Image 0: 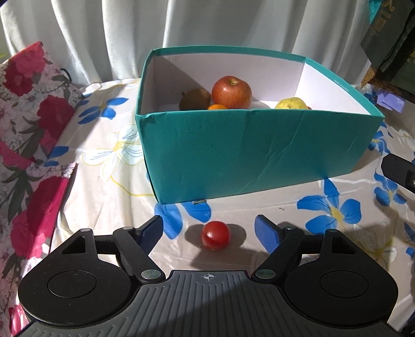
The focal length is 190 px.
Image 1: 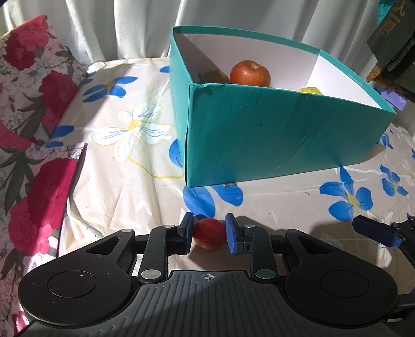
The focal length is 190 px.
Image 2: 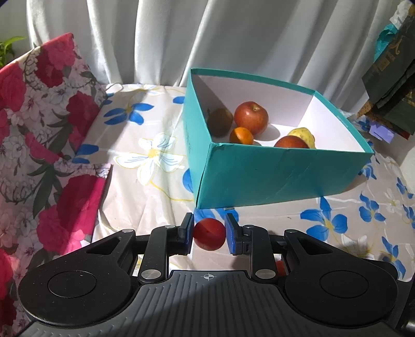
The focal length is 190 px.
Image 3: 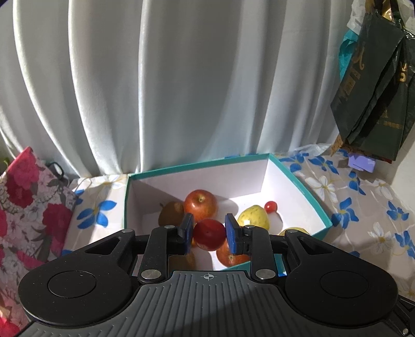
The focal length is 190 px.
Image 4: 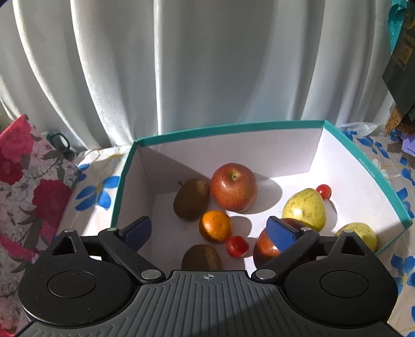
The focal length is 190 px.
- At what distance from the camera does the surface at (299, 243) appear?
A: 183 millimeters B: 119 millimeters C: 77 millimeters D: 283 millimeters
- C: 77 millimeters
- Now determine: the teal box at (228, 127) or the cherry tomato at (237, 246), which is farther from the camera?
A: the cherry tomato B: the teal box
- B: the teal box
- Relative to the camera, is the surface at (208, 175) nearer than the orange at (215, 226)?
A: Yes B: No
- B: No
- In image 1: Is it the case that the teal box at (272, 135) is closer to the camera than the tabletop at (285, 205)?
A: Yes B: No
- A: Yes
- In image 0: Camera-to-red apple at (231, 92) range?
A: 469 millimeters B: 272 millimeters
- B: 272 millimeters
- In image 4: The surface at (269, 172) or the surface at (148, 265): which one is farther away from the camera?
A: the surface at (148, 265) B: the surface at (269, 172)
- B: the surface at (269, 172)
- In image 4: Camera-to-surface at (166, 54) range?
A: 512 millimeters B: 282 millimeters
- B: 282 millimeters
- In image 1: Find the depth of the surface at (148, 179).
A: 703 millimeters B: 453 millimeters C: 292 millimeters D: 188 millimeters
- D: 188 millimeters
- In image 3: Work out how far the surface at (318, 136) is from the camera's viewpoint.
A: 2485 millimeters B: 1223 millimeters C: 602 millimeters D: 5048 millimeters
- C: 602 millimeters
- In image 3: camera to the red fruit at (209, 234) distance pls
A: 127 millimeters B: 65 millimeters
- A: 127 millimeters
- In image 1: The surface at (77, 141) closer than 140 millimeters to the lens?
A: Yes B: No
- B: No
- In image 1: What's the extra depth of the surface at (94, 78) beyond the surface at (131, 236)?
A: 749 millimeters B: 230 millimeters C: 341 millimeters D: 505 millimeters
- B: 230 millimeters
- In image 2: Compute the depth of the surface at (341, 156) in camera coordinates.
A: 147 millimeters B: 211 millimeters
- B: 211 millimeters
